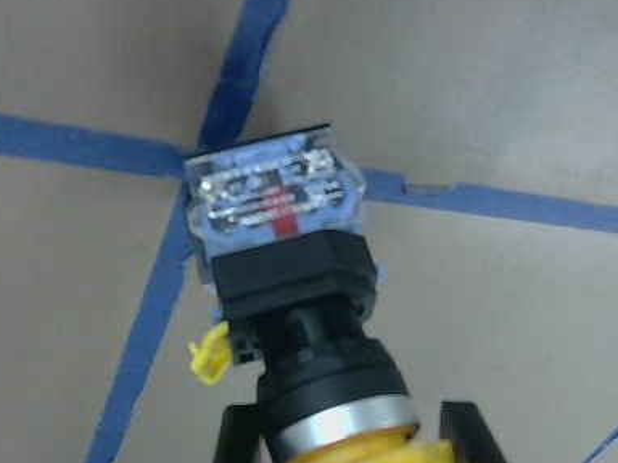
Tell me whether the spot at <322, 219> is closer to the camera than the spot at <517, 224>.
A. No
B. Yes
B
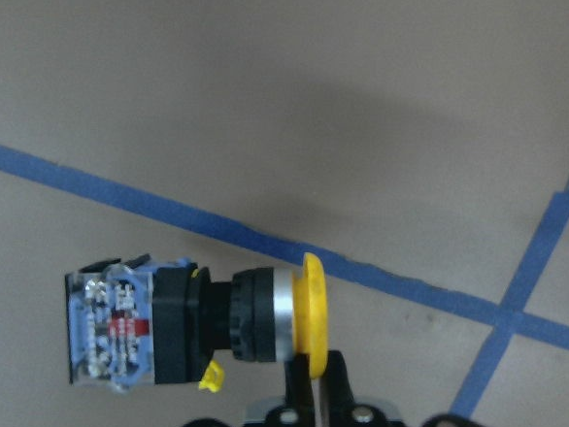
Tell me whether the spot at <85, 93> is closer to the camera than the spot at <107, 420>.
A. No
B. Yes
B
